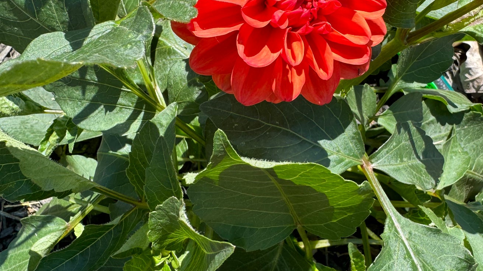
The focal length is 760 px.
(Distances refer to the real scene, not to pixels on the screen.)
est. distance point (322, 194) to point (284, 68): 7 centimetres
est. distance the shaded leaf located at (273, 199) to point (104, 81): 10 centimetres
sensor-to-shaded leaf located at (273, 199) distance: 36 centimetres
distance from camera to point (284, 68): 30 centimetres
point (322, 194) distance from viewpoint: 35 centimetres
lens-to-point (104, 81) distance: 37 centimetres
